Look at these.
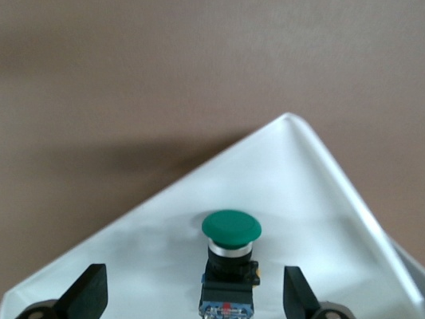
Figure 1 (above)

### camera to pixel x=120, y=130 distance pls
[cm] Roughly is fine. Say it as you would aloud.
Thirty centimetres.

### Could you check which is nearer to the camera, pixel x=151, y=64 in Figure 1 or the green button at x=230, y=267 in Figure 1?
The green button at x=230, y=267 in Figure 1.

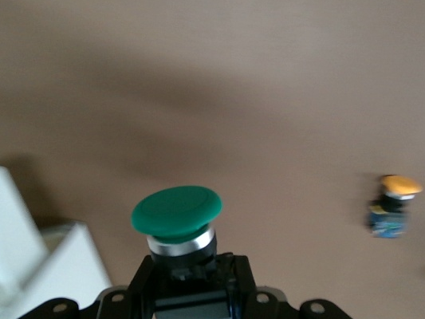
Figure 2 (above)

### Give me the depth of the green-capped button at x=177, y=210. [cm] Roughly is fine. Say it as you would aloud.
Thirteen centimetres.

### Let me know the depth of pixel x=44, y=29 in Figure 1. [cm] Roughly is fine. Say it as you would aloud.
Twenty-eight centimetres.

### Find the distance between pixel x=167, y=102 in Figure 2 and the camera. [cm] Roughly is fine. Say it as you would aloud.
Thirty-eight centimetres.

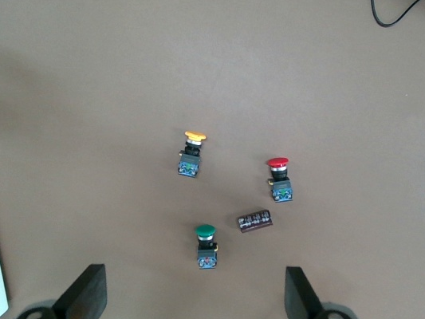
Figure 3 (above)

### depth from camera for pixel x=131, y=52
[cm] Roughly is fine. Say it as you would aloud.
Fifty-seven centimetres.

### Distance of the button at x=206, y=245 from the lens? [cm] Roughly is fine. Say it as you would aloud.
Fifty-nine centimetres.

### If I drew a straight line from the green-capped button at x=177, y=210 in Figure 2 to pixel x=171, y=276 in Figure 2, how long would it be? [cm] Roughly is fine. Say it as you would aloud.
Three centimetres.

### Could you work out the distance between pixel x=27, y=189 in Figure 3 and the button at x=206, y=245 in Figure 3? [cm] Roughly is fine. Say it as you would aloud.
Thirty-seven centimetres.

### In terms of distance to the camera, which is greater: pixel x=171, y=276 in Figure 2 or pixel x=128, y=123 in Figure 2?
Pixel x=128, y=123 in Figure 2.

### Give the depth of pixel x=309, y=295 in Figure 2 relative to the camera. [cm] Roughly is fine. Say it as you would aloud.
Forty-eight centimetres.

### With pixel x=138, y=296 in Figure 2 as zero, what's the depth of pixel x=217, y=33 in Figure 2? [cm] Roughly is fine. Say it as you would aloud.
Twenty-three centimetres.

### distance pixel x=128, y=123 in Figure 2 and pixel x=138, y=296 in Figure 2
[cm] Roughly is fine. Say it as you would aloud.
Twenty-nine centimetres.

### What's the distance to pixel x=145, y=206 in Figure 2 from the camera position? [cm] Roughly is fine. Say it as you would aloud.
Fourteen centimetres.

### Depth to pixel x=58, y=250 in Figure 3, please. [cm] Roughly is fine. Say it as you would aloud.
Sixty-three centimetres.

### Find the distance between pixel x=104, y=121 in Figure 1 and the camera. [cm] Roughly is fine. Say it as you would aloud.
Thirty centimetres.

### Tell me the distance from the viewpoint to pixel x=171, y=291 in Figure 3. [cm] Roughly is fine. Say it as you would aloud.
Sixty-three centimetres.

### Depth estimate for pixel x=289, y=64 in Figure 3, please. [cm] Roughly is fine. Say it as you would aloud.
Fifty-six centimetres.

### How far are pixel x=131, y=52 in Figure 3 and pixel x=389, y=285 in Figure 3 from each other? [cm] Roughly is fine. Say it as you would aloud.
Sixty-eight centimetres.

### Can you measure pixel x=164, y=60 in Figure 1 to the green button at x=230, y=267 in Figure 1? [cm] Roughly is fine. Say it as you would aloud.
Nineteen centimetres.

